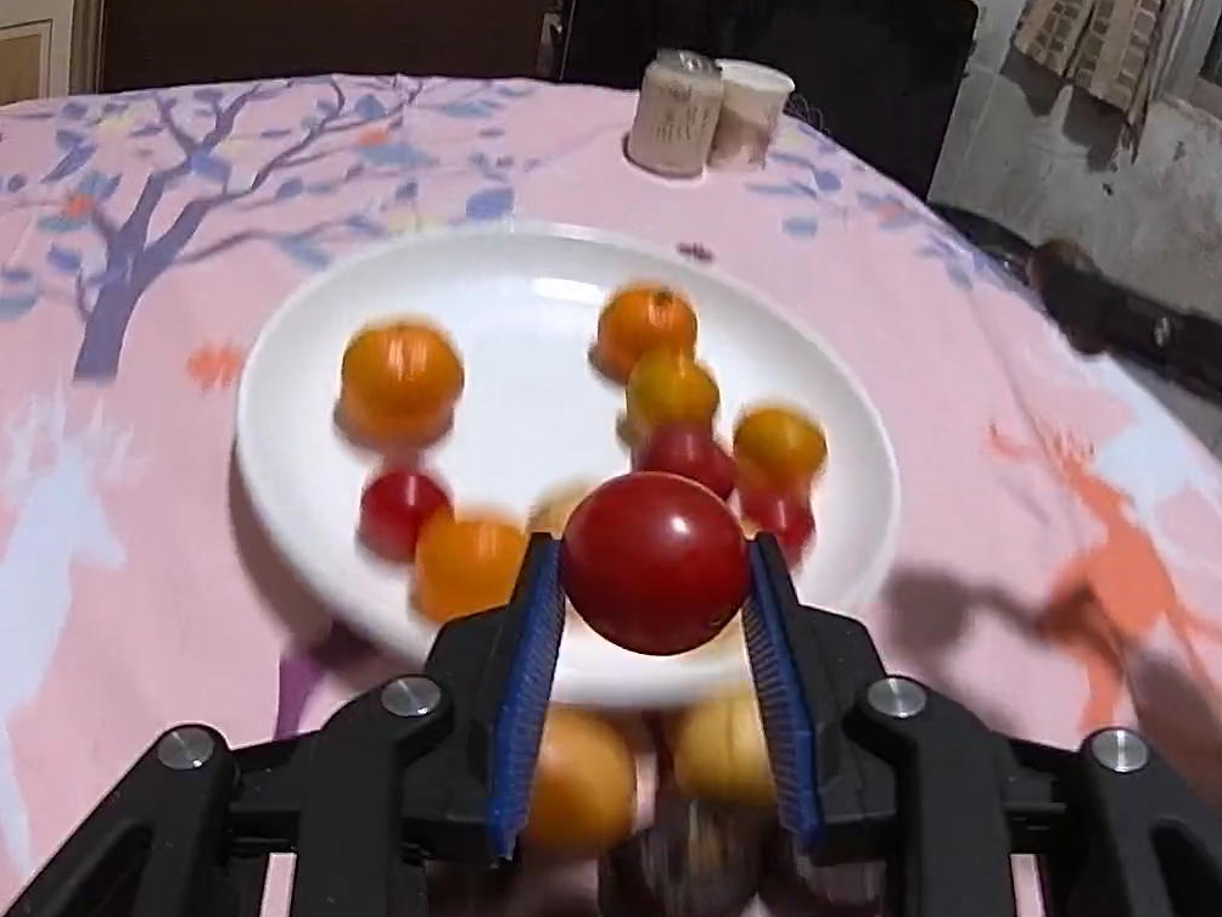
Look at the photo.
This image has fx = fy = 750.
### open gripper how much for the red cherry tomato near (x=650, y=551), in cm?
2.9 cm.

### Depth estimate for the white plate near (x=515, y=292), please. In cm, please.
36.6 cm.

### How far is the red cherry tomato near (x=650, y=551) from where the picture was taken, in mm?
108 mm.

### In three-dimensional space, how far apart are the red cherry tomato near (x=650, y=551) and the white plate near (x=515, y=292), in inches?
10.8 in.

